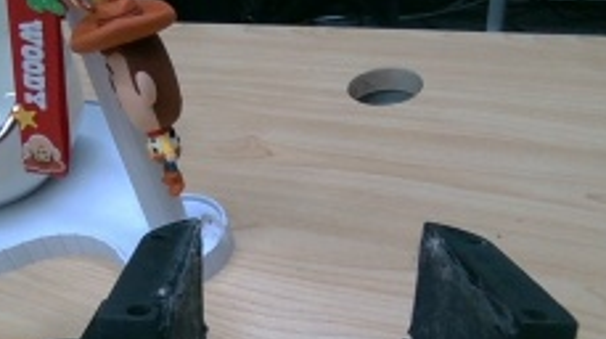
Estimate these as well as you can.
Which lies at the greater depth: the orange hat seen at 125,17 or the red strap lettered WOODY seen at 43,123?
red strap lettered WOODY
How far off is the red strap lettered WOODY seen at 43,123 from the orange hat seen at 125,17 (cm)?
6.2
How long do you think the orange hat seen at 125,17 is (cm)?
3.2
